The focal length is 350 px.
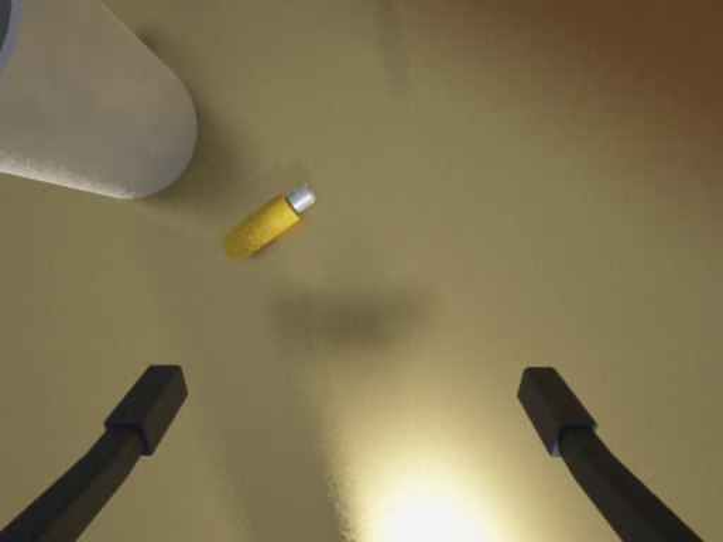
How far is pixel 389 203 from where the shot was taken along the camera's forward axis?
199mm

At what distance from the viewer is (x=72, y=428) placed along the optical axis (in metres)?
0.202

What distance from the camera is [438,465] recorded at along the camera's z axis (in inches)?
8.18

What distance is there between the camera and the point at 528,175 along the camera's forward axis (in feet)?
0.654

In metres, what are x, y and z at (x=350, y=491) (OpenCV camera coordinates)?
(-0.006, 0.131, 0.208)

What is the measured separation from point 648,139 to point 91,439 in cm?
36.4

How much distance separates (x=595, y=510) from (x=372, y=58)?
0.295 metres

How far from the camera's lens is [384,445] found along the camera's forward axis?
0.206 metres

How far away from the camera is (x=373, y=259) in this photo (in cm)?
20.0

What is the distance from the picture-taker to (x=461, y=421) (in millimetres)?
207

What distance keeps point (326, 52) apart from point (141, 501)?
279 millimetres

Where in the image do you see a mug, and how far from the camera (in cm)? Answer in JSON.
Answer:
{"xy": [88, 102], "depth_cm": 12.0}

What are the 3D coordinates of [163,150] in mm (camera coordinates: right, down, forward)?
(-96, -59, 170)

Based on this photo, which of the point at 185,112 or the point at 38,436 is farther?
the point at 38,436

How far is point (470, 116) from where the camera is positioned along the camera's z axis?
0.197 metres

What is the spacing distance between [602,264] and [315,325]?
17.0 cm

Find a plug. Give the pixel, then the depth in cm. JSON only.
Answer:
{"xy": [266, 222], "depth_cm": 18.1}
